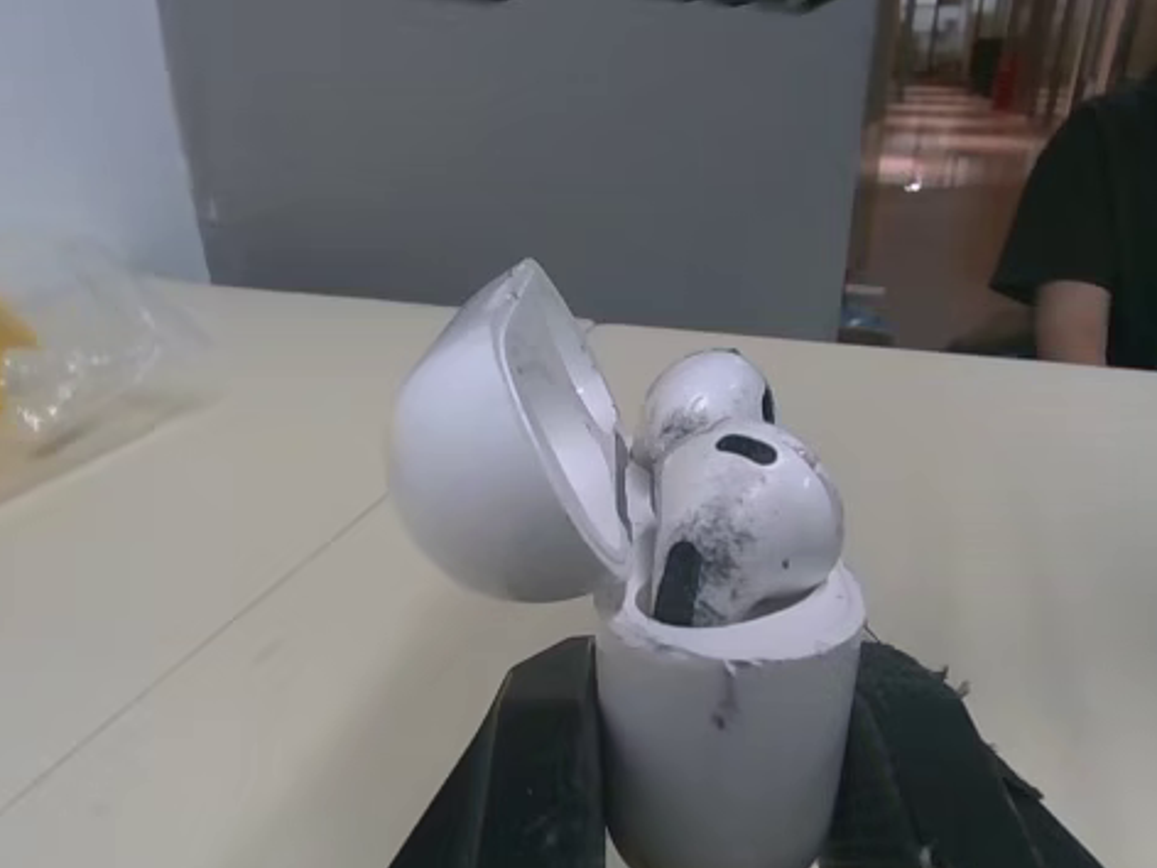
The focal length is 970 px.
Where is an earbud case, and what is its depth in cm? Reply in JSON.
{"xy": [518, 489], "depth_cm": 6.8}
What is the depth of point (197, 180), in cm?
77.3
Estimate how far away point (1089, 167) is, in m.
1.054
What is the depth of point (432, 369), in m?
0.071
